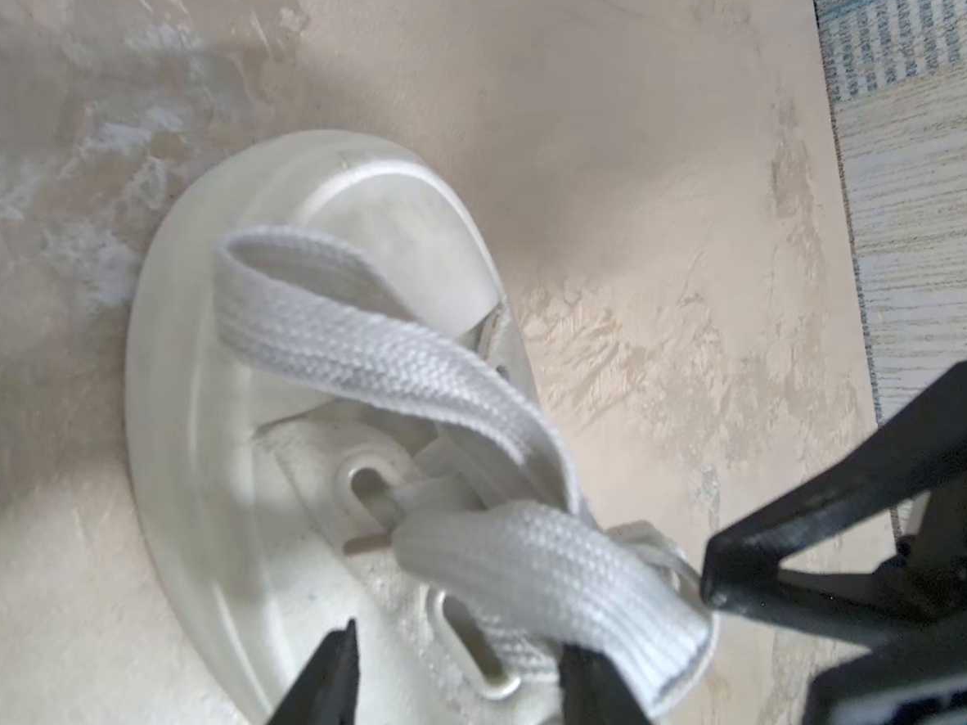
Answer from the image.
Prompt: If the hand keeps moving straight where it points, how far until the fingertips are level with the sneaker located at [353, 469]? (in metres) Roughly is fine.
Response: 0.03 m

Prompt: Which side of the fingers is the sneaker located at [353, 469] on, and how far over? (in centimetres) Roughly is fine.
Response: 2 cm left

